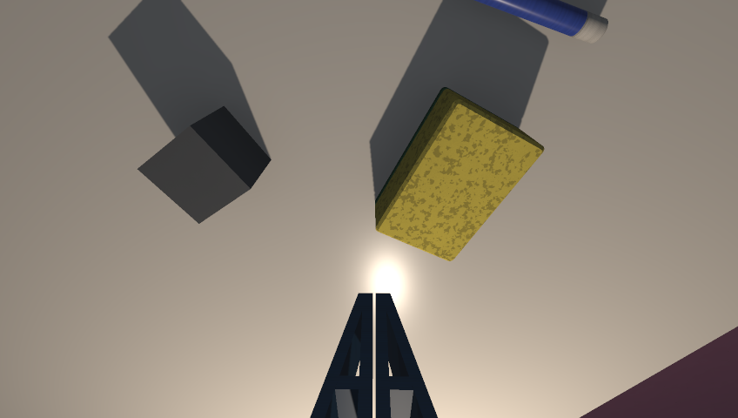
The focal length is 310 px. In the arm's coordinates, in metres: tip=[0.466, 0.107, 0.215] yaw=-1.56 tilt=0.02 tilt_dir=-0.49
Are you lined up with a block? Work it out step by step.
Block: pixel (207, 165)
Spot straight below the gripper: (372, 141)
Error right in the image ≈ -0.096 m
Error up in the image ≈ 0.002 m
Image right, in the arm's axes = (cos(yaw), sin(yaw)) = (cos(-1.56), sin(-1.56)) = (0.011, -1.000)
Image up, in the arm's axes = (-sin(yaw), cos(yaw)) = (1.000, 0.011)
Move = error right * image right + error up * image up = -0.096 * (0.011, -1.000) + 0.002 * (1.000, 0.011) = (0.001, 0.096) m
Target = tip + move = (0.466, 0.107) + (0.001, 0.096) = (0.467, 0.203) m
Distance to move = sqrt(0.001^2 + 0.096^2) = 0.096 m
Lined up (within 0.02 m)? 0.096 >= 0.02, so no
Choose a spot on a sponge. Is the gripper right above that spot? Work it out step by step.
Sponge: pixel (452, 176)
Spot straight below the gripper: (372, 141)
Error right in the image ≈ 0.050 m
Error up in the image ≈ -0.009 m
Image right, in the arm's axes = (cos(yaw), sin(yaw)) = (cos(-1.56), sin(-1.56)) = (0.011, -1.000)
Image up, in the arm's axes = (-sin(yaw), cos(yaw)) = (1.000, 0.011)
Move = error right * image right + error up * image up = 0.050 * (0.011, -1.000) + (-0.009) * (1.000, 0.011) = (-0.008, -0.050) m
Target = tip + move = (0.466, 0.107) + (-0.008, -0.050) = (0.458, 0.057) m
Distance to move = sqrt((-0.008)^2 + (-0.050)^2) = 0.051 m
Lined up (within 0.02 m)? 0.051 >= 0.02, so no
